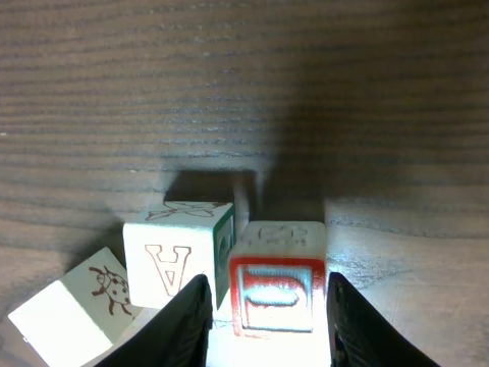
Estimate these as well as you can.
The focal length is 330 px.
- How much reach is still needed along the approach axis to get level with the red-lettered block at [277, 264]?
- 0.3 inches
